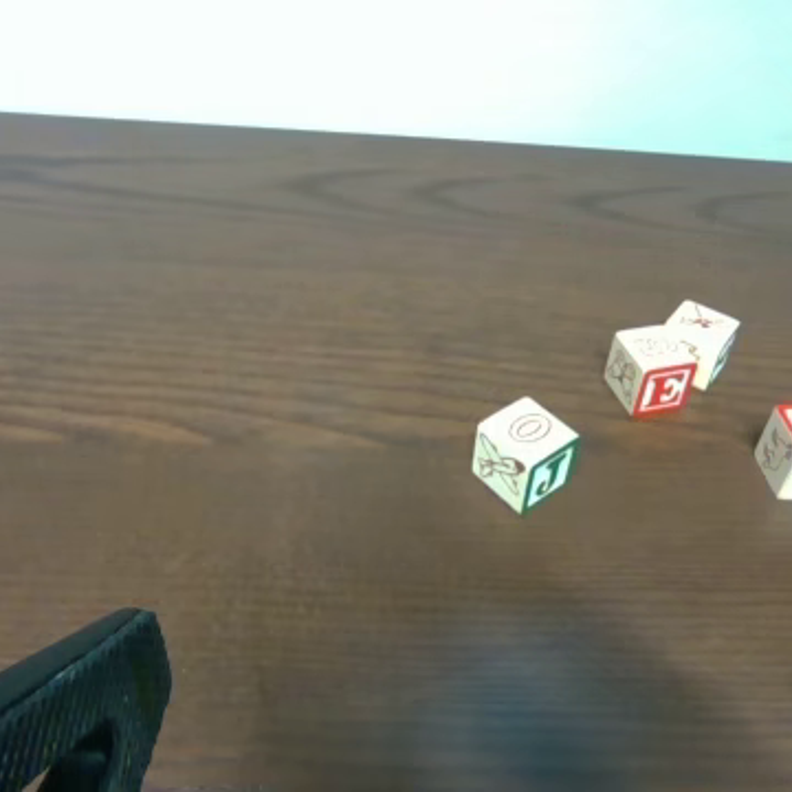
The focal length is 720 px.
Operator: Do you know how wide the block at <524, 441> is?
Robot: about 43 mm
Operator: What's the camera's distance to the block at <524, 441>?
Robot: about 284 mm
